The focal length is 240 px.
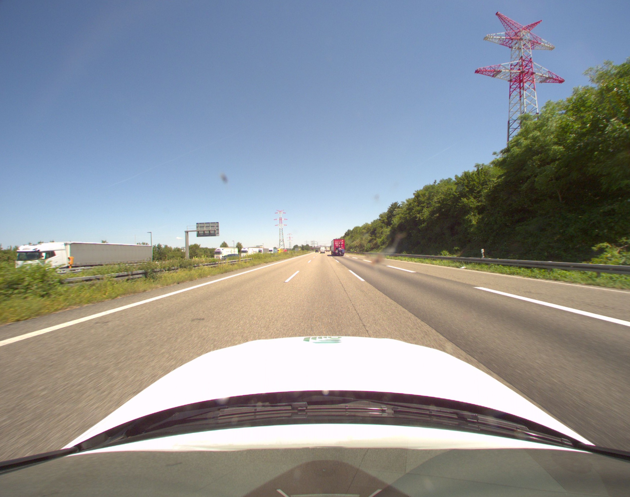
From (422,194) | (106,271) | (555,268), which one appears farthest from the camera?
(422,194)

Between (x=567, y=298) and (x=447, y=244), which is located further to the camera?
(x=447, y=244)

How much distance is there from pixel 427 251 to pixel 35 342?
3330 cm

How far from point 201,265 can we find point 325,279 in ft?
26.6

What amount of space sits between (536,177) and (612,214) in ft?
14.2

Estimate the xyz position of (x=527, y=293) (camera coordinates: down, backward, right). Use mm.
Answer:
(1424, -7369, 6498)

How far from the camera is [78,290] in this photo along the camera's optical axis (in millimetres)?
7451

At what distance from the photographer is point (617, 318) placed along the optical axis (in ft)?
16.0

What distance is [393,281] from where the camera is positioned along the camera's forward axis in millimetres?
10810

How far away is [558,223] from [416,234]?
72.3 ft

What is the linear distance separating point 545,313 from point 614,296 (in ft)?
12.1

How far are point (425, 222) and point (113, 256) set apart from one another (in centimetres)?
4609

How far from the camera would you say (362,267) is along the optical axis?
63.0 ft

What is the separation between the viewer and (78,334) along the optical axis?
14.5 feet

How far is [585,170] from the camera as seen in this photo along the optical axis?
13.7 metres

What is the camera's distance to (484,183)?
24803 millimetres

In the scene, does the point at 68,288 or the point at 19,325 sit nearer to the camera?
the point at 19,325

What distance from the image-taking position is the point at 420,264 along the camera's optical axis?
2052 centimetres

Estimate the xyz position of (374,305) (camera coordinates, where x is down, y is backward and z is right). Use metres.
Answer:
(1.55, -6.37, 1.48)

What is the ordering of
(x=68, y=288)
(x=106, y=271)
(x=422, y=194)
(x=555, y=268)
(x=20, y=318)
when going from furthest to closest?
(x=422, y=194)
(x=555, y=268)
(x=106, y=271)
(x=68, y=288)
(x=20, y=318)

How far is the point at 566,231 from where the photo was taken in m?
14.6

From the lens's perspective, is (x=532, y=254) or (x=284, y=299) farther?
(x=532, y=254)

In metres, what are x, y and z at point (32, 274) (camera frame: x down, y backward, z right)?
(0.78, -6.75, -8.20)
